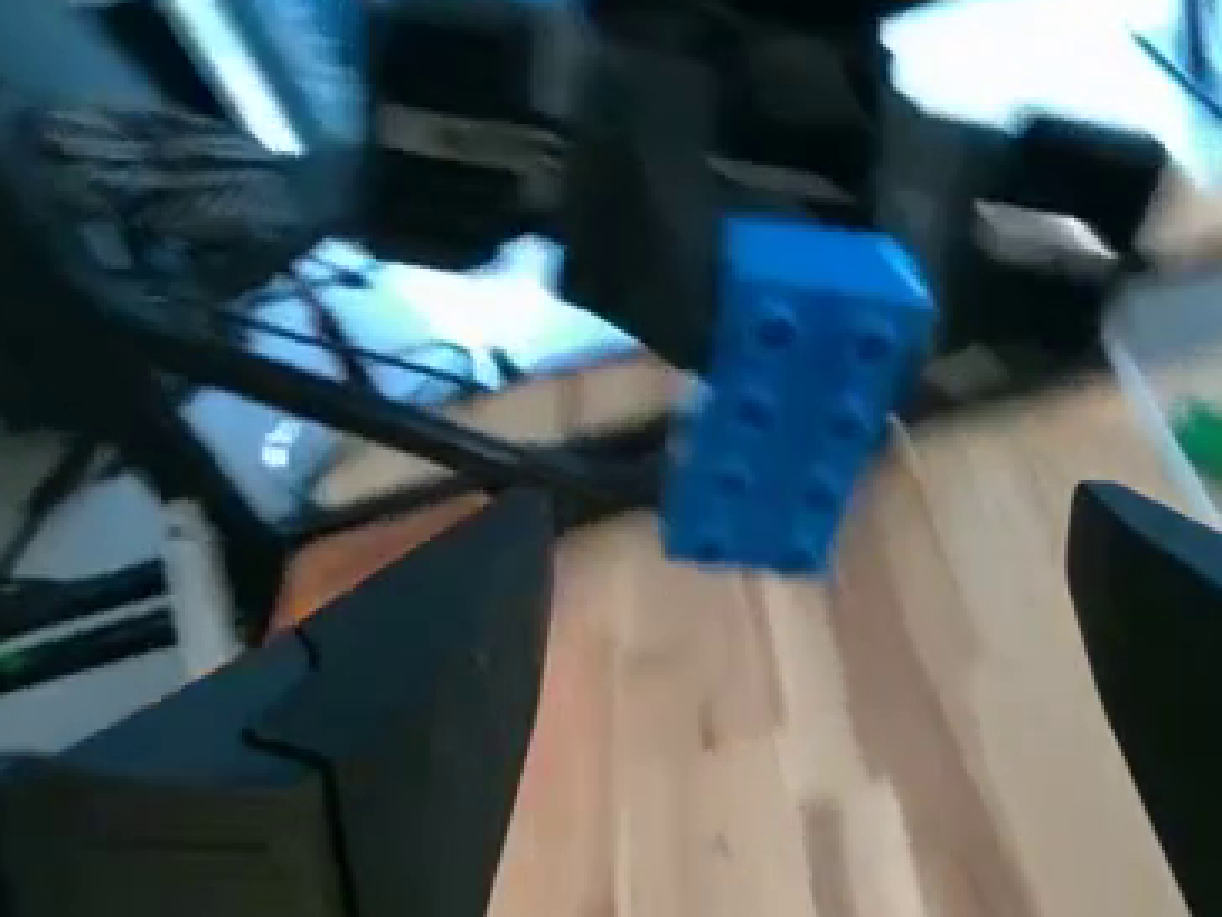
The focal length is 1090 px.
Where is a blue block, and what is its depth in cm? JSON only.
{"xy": [827, 317], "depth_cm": 17.5}
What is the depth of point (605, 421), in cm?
76.8
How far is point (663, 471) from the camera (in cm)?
68.5
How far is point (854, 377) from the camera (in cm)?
18.2
